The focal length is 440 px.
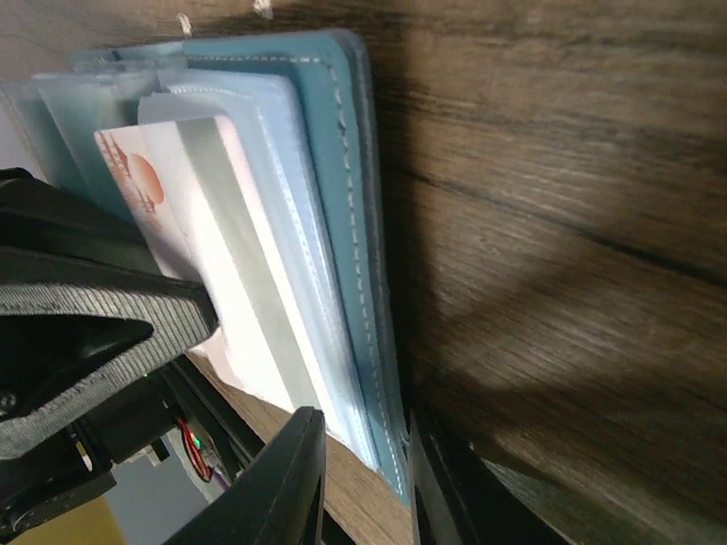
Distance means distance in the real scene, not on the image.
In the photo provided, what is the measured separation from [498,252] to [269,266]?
0.05 m

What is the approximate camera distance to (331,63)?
6.1cm

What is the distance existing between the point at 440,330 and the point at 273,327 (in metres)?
0.05

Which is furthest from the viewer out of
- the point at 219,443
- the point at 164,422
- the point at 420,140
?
the point at 164,422

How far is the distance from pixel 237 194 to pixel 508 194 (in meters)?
0.06

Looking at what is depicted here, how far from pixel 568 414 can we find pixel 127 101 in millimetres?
109

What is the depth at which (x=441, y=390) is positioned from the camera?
0.09 m

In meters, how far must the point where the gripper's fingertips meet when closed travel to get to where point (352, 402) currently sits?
0.007

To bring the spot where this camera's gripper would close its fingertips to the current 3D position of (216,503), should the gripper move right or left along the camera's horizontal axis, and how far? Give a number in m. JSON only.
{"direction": "left", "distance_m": 0.020}

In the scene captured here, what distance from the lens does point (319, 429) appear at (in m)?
0.09

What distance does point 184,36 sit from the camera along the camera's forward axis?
0.10 meters

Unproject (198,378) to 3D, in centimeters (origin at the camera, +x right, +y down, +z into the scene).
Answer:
(-11.5, 7.5, 31.1)

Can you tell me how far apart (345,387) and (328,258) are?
0.03m

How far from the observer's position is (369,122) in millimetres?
64

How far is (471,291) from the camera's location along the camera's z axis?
69 mm

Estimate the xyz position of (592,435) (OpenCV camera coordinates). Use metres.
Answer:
(0.034, 0.024, 0.064)

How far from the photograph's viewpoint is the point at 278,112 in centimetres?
6.9

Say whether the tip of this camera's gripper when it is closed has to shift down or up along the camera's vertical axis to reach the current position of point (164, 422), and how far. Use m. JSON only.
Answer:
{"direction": "down", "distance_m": 0.088}

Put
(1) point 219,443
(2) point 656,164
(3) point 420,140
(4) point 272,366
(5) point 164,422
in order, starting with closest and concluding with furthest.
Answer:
(2) point 656,164 → (3) point 420,140 → (4) point 272,366 → (1) point 219,443 → (5) point 164,422

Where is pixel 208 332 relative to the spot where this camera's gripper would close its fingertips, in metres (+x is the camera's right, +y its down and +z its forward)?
(-0.043, -0.018, 0.025)

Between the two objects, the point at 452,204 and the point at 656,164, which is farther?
the point at 452,204

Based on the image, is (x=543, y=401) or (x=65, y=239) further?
(x=65, y=239)

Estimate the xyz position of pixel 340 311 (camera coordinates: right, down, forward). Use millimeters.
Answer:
(-4, 7, 83)

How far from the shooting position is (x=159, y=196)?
109 millimetres

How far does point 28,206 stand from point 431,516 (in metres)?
0.14

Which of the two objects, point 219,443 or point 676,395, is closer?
point 676,395

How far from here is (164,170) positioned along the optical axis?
0.10 m
